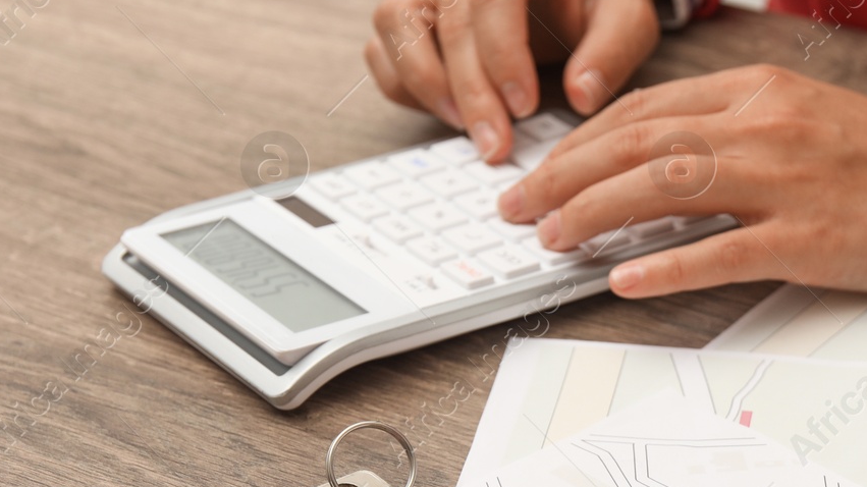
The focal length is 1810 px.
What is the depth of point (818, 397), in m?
0.49
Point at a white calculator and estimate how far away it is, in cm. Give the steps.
Location: (367, 260)
Endpoints: (122, 289), (734, 220)
Apparent span = √((734 - 122)² + (289 - 220)²) = 616 px
Actual span ≈ 17.9 cm
Depth = focal length × actual span / apparent span = 1810 × 17.9 / 616 = 52.6 cm
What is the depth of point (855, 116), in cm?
55.5
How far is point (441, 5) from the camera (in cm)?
61.9
